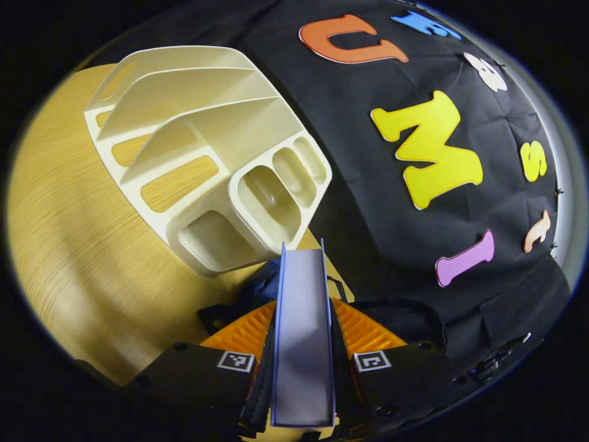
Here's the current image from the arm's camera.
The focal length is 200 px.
what depth is the spot at pixel (199, 236) at
Tell me briefly. 7.7 inches from the camera.
What is the depth value of the spot at pixel (263, 156)? Answer in a sentence. It's roughly 7.9 inches from the lens.
Work out whether the spot at pixel (250, 256) or the spot at pixel (364, 220) is the more distant one. Answer in a sentence. My answer is the spot at pixel (364, 220).
Tell me the distance from the camera to the spot at pixel (227, 199). Answer in a sentence. It's about 6.1 inches away.
Taking depth into account, what's the distance between the spot at pixel (263, 156) and the spot at pixel (199, 236)? Answer in a sentence. They're about 4.8 inches apart.
